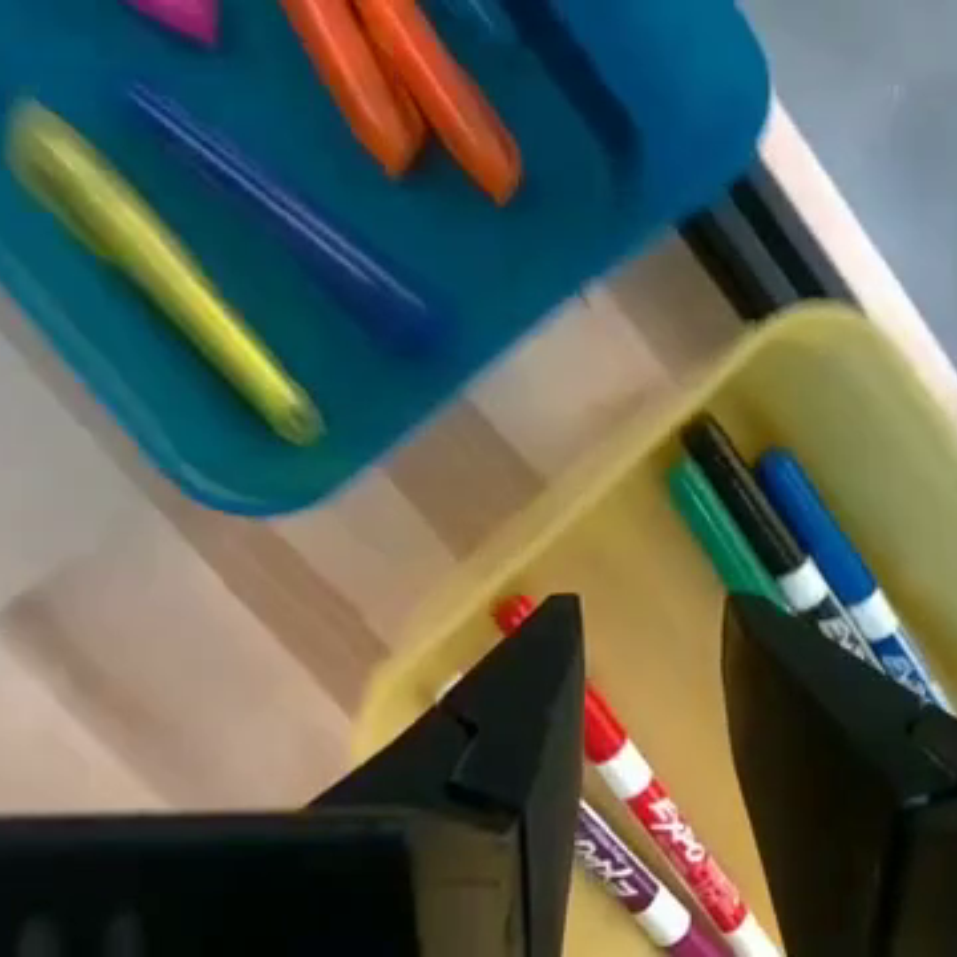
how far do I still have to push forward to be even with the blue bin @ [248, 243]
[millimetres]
105 mm.
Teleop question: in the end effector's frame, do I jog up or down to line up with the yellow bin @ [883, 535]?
Down.
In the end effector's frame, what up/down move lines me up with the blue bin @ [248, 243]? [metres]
0.037 m up.
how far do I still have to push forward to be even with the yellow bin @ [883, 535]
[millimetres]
107 mm.
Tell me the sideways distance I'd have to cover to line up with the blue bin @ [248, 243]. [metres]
0.085 m to the left.
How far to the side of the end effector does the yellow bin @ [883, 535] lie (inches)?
2.7 in to the right.
